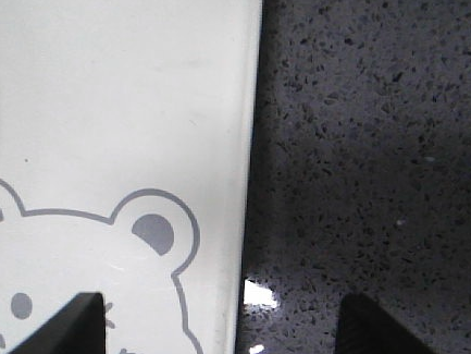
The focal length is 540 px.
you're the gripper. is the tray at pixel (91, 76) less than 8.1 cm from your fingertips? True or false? False
